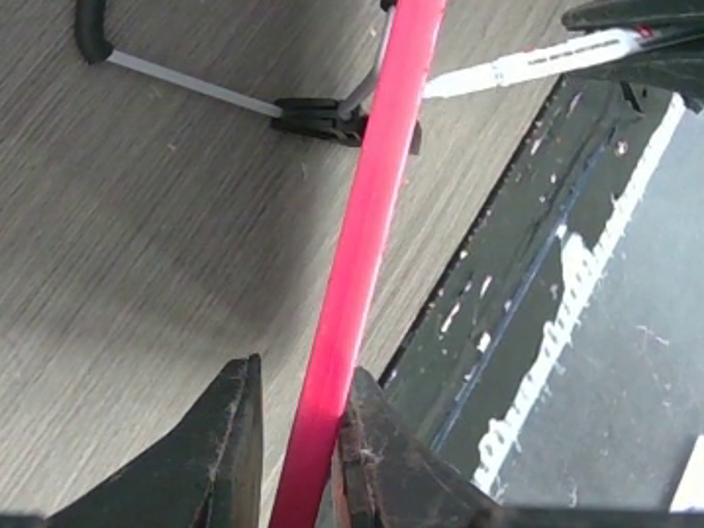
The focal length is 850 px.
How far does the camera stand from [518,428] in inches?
21.38

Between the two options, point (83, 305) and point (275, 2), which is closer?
point (83, 305)

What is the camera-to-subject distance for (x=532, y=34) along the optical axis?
507mm

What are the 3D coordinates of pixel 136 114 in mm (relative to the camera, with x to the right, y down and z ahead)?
(-85, -58, 329)

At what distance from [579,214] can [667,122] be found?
12.9cm

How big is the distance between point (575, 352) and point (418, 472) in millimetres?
507

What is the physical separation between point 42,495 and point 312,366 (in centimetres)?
24.4

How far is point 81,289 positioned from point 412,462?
0.825ft

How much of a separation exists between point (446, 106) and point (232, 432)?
0.375m

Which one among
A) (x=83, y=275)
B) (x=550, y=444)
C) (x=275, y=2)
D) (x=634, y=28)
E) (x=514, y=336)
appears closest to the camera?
(x=634, y=28)

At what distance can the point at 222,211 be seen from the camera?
365 millimetres

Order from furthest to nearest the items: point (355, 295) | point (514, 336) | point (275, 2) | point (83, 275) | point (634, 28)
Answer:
1. point (514, 336)
2. point (275, 2)
3. point (83, 275)
4. point (634, 28)
5. point (355, 295)

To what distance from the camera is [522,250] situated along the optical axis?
52.8 cm

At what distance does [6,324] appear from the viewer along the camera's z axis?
0.303 meters

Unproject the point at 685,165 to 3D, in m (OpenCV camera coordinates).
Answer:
(0.253, -0.074, 0.661)

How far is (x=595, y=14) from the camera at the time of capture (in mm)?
303

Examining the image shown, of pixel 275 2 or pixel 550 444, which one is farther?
pixel 550 444

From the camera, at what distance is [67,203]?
313 millimetres

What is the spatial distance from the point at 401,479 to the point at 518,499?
1.605ft

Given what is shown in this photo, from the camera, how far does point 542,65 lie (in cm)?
29.7

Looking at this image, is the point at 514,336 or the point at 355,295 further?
the point at 514,336

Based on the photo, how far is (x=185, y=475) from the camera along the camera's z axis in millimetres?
92

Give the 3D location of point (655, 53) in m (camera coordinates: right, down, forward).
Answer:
(0.101, -0.070, 0.289)
